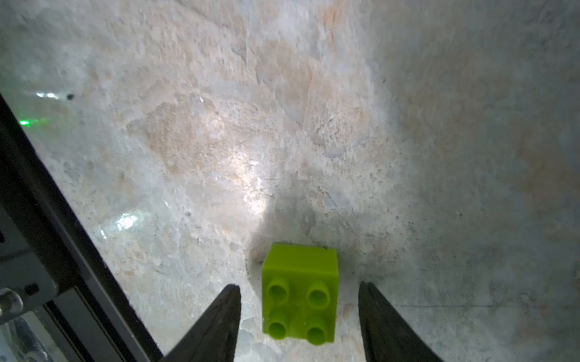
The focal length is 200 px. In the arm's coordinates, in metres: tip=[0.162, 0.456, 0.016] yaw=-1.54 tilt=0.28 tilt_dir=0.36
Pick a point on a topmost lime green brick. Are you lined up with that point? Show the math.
Topmost lime green brick: at (299, 269)
Spot straight below the gripper: (297, 294)
Offset right in the picture ~ 0.002 m
Offset up in the picture ~ 0.018 m
Picture right, in the arm's axes = (cos(yaw), sin(yaw)) = (cos(-1.54), sin(-1.54)) = (0.031, -1.000)
Picture up, in the arm's axes = (-sin(yaw), cos(yaw)) = (1.000, 0.031)
Move = offset right * picture right + offset up * picture up = 0.002 * (0.031, -1.000) + 0.018 * (1.000, 0.031) = (0.018, -0.001) m
Target = tip + move = (0.162, 0.456) + (0.018, -0.001) = (0.180, 0.455) m
Distance to move = sqrt(0.018**2 + (-0.001)**2) = 0.018 m
Lined up (within 0.02 m)? 0.018 < 0.02, so yes
